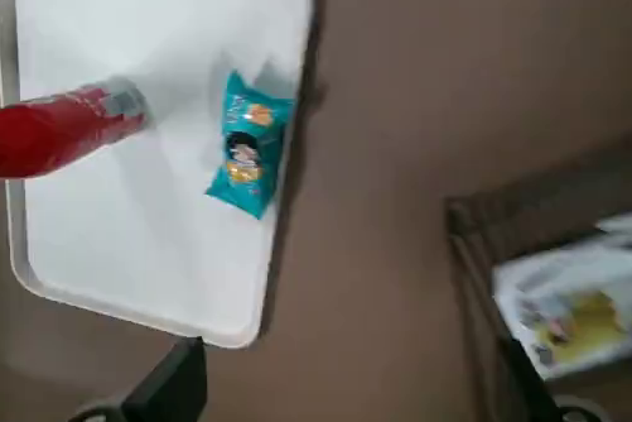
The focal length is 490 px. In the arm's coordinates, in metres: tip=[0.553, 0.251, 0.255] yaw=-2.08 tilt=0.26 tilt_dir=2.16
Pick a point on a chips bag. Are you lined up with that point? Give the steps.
Chips bag: at (256, 118)
Going straight down, the gripper lands at: (407, 133)
Gap right in the picture ~ -0.109 m
Gap up in the picture ~ 0.021 m
Picture right, in the arm's axes = (cos(yaw), sin(yaw)) = (cos(-2.08), sin(-2.08)) = (-0.487, -0.873)
Picture up, in the arm's axes = (-sin(yaw), cos(yaw)) = (0.873, -0.487)
Move = gap right * picture right + gap up * picture up = -0.109 * (-0.487, -0.873) + 0.021 * (0.873, -0.487) = (0.071, 0.085) m
New position = tip + move = (0.553, 0.251) + (0.071, 0.085) = (0.624, 0.336) m
Length of the move = sqrt(0.071**2 + 0.085**2) = 0.111 m
Lined up (within 0.02 m)? 0.111 >= 0.02, so no
